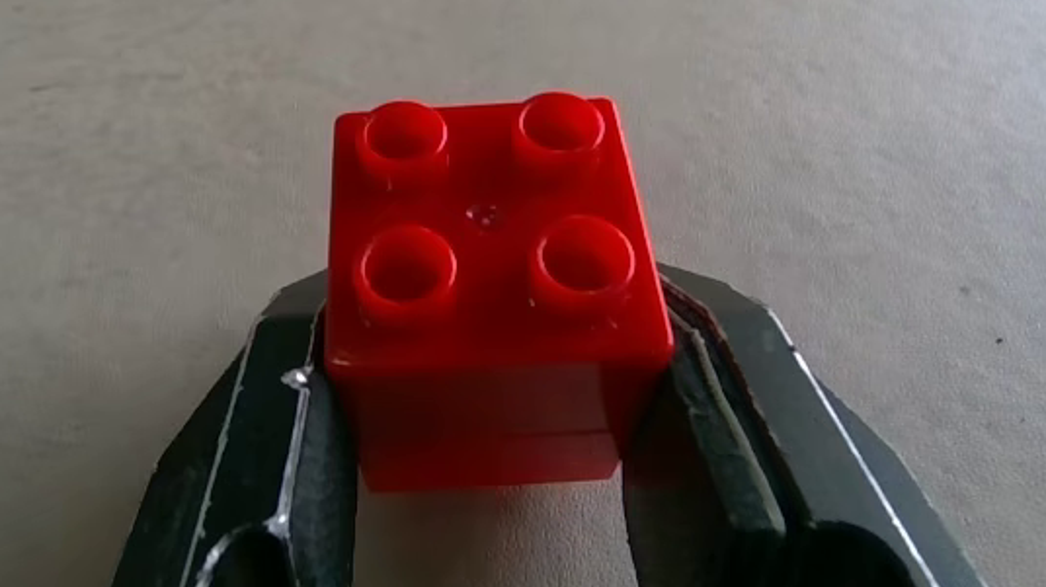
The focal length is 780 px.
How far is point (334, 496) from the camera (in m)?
0.070
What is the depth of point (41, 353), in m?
0.113
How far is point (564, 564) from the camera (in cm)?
9.0
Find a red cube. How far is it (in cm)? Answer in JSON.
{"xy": [492, 293], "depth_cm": 7.2}
